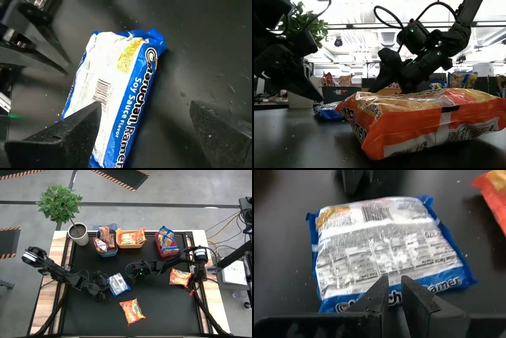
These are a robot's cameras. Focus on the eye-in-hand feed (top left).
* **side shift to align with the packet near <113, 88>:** left by 30 millimeters
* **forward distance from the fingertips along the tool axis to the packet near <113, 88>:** 26 millimeters
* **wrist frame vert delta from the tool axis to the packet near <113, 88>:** up by 4 millimeters
